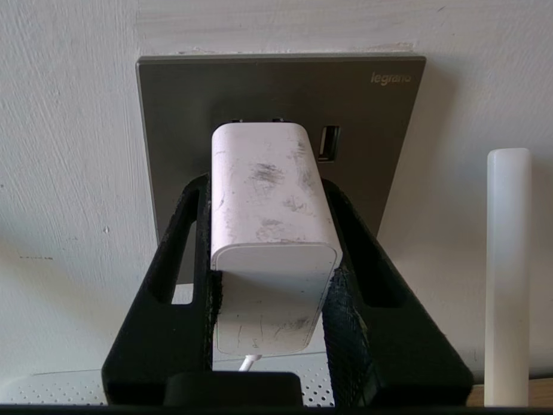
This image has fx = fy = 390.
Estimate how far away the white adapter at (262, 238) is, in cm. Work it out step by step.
Physical span ≈ 2.9 cm
Edge pixels: (211, 238), (338, 238)
Span in pixels = 338 - 211 = 127 px
Depth = focal length × physical span / span in pixels = 390 × 2.9 / 127 = 8.9 cm
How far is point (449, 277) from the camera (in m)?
0.186
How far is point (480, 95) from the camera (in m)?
0.140
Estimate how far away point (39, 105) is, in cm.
12.5
